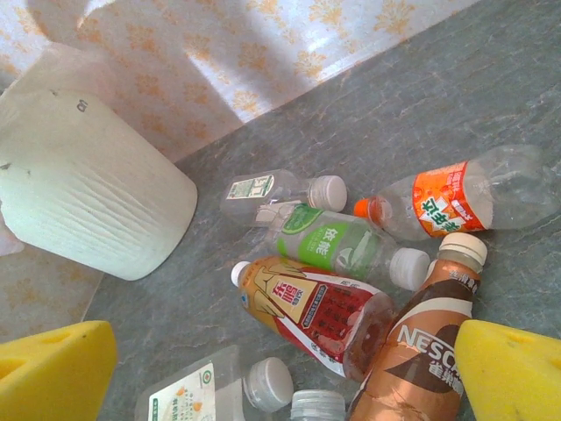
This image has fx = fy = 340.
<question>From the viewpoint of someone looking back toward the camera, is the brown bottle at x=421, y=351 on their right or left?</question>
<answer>left</answer>
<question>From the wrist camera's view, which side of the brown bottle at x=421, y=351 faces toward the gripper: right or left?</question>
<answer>left</answer>
